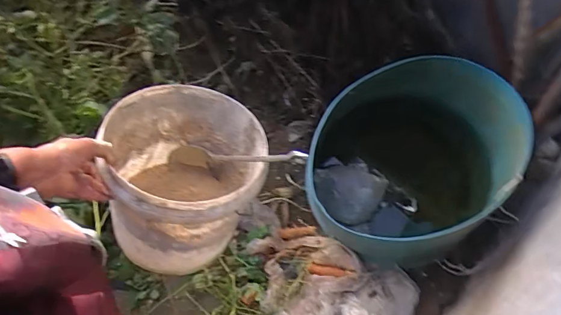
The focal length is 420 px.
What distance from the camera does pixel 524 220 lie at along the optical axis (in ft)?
4.002

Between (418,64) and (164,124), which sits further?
(418,64)

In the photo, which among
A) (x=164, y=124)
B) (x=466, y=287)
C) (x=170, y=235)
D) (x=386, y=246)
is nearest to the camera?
(x=170, y=235)

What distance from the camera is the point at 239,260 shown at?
128.0 centimetres

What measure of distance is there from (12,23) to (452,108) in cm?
139.0

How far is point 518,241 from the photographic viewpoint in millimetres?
1156

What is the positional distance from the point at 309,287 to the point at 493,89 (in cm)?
84.6

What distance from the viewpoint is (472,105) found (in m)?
1.383

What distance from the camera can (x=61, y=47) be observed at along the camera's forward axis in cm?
131.1

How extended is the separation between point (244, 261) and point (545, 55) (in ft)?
3.713

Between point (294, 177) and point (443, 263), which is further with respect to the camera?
point (294, 177)

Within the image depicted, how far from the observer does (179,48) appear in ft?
5.234

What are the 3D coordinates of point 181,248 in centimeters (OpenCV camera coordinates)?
(-16.2, 14.9, 68.6)

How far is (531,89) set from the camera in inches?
55.37

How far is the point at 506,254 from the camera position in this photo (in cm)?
117.1

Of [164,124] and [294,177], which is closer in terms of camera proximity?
[164,124]

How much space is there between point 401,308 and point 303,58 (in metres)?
0.885

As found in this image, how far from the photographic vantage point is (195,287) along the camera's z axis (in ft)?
3.835

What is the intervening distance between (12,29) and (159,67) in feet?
1.730

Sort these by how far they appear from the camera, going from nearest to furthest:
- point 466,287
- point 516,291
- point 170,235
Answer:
point 170,235
point 516,291
point 466,287

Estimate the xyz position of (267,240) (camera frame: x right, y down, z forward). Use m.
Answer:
(-0.041, 0.266, 1.340)

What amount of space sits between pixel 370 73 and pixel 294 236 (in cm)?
56.6

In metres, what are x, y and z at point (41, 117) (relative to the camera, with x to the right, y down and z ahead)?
(-0.602, -0.101, 1.059)
